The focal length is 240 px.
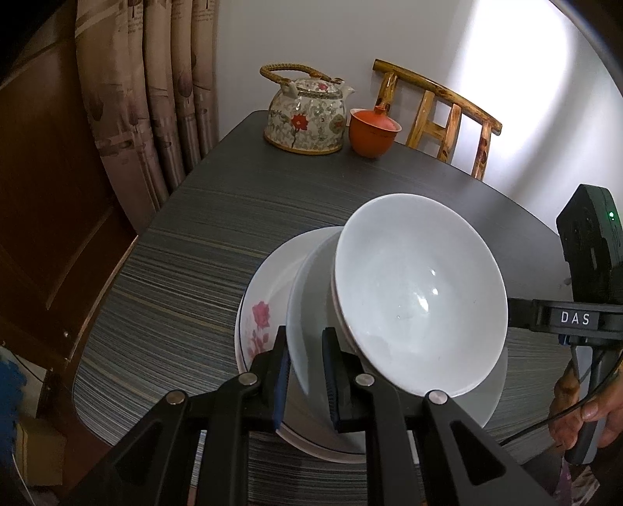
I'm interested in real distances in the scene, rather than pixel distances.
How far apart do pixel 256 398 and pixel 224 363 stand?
107mm

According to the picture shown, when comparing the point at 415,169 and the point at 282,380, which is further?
the point at 415,169

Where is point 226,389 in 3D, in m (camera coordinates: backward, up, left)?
(-0.071, -0.041, 0.028)

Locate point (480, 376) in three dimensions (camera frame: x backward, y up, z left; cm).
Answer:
(-8.5, -5.3, -8.5)

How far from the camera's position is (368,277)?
5.05 inches

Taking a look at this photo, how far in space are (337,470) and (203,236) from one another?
0.24 metres

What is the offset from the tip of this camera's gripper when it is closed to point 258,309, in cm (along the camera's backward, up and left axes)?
(-2.3, 0.8, 3.2)

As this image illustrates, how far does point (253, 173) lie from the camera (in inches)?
11.71

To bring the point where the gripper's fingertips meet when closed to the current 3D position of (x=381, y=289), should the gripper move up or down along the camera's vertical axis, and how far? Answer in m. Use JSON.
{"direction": "up", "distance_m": 0.023}

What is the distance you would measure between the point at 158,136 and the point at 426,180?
0.69m

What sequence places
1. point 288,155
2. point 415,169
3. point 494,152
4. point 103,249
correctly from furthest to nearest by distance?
point 103,249 > point 494,152 > point 415,169 > point 288,155

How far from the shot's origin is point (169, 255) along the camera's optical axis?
0.21 meters

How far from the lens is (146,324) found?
0.544ft

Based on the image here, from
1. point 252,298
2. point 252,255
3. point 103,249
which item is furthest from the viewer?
point 103,249

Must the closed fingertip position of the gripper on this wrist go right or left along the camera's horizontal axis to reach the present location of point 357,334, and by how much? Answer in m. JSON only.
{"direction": "right", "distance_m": 0.020}

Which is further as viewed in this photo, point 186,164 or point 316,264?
point 186,164

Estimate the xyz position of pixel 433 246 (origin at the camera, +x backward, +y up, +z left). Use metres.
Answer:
(-0.138, 0.015, -0.082)

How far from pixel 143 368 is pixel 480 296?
0.25 m

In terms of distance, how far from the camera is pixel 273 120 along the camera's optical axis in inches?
12.40

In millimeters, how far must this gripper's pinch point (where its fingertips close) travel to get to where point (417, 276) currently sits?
75

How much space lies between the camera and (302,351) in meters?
0.10

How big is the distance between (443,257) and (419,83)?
599mm

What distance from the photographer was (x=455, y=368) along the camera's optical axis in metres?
0.10

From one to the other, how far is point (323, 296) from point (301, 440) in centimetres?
8.6

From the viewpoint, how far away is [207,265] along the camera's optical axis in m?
0.21

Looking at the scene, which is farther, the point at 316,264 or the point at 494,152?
the point at 494,152

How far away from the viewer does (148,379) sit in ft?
0.47
